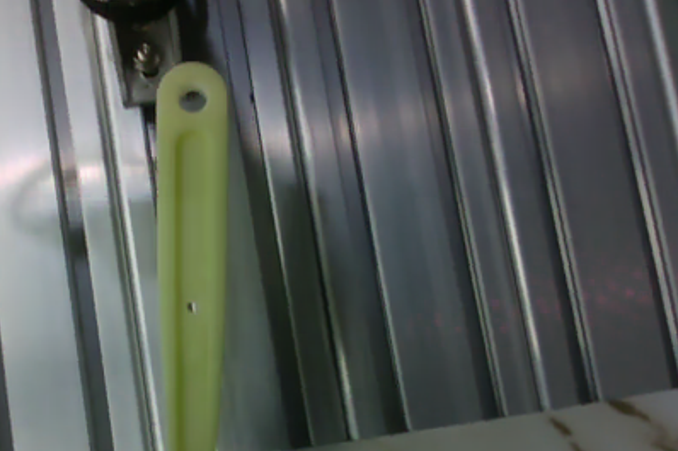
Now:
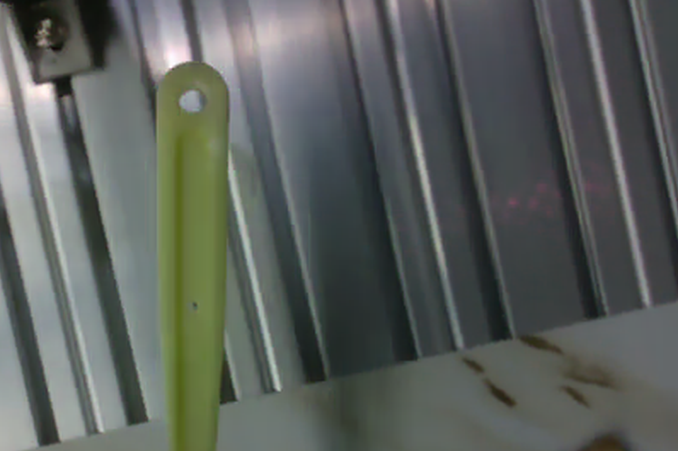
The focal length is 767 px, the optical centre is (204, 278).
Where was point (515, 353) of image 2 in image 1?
[602, 417]
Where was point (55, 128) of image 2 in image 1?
[141, 153]
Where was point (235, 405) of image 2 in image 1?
out of view
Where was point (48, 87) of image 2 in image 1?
[137, 112]
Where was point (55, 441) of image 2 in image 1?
out of view
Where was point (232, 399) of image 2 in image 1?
[306, 447]
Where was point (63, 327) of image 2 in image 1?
[131, 357]
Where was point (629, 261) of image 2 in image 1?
out of view
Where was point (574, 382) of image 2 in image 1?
out of view
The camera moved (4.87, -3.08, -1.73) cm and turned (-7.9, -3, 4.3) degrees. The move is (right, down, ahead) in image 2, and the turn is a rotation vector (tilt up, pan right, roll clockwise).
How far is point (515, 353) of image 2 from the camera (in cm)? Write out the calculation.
Match in image 1: (602, 417)
Lens distortion: small
Without the rotation = (602, 417) rotated by (7.9, 3, -4.3) degrees = (654, 280)
Shift in x = 654 − 515 = 139 px
Pixels from centre = 654 − 204 = 450 px
Depth = (focal length × move right − pixels from centre × move ahead) / shift = (767 × 4.87 − 450 × (-1.73)) / 139 = (3735.29 − (-778.5)) / 139 = 4513.79 / 139 = 32.5 cm
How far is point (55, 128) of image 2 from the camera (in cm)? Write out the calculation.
Match in image 1: (141, 153)
Lens distortion: small
Without the rotation = (141, 153) rotated by (7.9, 3, -4.3) degrees = (166, 46)
Shift in x = 166 − 55 = 111 px
Pixels from centre = 166 − 204 = -38 px
Depth = (focal length × move right − pixels from centre × move ahead) / shift = (767 × 4.87 − (-38) × (-1.73)) / 111 = (3735.29 − 65.74) / 111 = 3669.55 / 111 = 33.1 cm
